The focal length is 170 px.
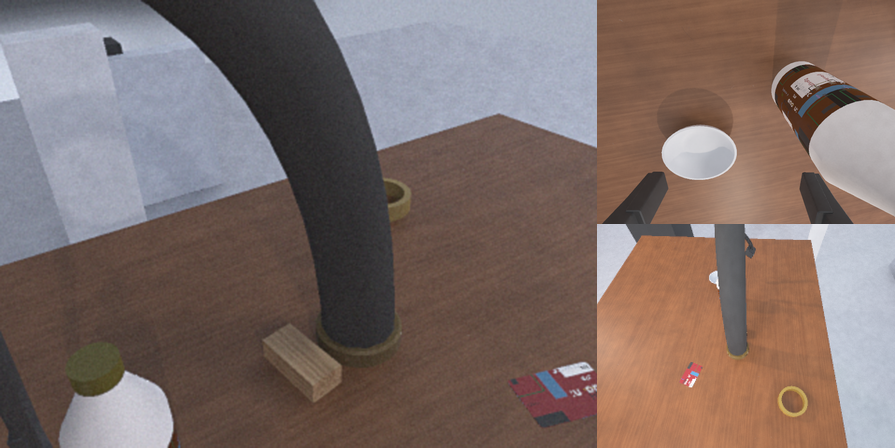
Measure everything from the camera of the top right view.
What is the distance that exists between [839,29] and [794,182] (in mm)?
264

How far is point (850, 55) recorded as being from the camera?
0.685 feet

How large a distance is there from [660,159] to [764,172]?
16.9 centimetres

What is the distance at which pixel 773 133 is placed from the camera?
25.4 cm

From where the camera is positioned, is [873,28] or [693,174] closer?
[873,28]

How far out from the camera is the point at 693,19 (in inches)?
6.51

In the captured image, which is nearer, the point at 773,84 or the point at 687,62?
the point at 687,62

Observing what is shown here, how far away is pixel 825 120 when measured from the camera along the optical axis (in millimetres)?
117

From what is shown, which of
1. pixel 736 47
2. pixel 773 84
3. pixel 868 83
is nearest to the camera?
pixel 736 47

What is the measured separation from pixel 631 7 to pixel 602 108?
0.117m

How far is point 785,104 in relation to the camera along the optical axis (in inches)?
6.75

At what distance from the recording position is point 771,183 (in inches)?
12.38

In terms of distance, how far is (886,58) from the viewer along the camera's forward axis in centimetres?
21.8

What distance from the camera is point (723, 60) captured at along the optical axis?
189 millimetres

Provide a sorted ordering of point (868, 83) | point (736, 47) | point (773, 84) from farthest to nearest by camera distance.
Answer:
point (868, 83)
point (773, 84)
point (736, 47)

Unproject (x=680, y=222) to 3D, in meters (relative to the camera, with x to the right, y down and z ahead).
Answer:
(-0.129, 0.218, 0.335)

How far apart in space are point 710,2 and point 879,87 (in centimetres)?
24.7

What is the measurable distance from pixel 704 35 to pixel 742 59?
47mm

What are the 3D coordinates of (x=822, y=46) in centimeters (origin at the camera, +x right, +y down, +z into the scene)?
(8.9, -7.6, 19.8)

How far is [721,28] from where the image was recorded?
173 millimetres

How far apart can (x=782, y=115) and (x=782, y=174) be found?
128 millimetres

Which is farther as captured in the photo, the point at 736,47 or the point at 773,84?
the point at 773,84

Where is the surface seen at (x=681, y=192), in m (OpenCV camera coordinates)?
(-0.111, 0.137, 0.290)
